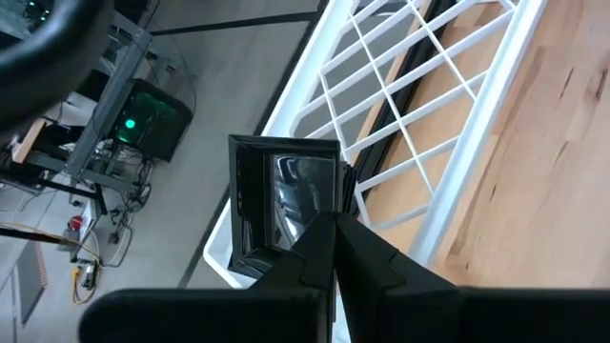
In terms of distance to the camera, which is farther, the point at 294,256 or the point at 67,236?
the point at 67,236

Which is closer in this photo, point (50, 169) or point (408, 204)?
point (408, 204)

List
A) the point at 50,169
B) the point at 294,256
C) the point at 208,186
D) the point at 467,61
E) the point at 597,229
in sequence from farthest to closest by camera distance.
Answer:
1. the point at 50,169
2. the point at 208,186
3. the point at 467,61
4. the point at 597,229
5. the point at 294,256

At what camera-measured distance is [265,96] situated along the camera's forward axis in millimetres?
2094

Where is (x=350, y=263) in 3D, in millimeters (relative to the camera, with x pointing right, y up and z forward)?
(11, -23, 81)

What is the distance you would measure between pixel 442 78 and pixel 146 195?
2.914 m

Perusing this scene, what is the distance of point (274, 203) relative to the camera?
0.132m

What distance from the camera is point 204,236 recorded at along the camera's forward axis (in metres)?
2.021

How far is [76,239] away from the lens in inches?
121.73

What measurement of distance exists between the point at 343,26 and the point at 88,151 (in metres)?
2.775

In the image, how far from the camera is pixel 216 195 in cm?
208.8

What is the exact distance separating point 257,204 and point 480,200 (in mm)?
209

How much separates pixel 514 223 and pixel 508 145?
0.067 metres

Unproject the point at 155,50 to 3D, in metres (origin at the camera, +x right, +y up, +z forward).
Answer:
(-1.451, 1.191, 2.941)

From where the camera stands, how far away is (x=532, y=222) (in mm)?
230

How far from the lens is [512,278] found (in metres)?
0.226

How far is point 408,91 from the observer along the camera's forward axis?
1.090 ft
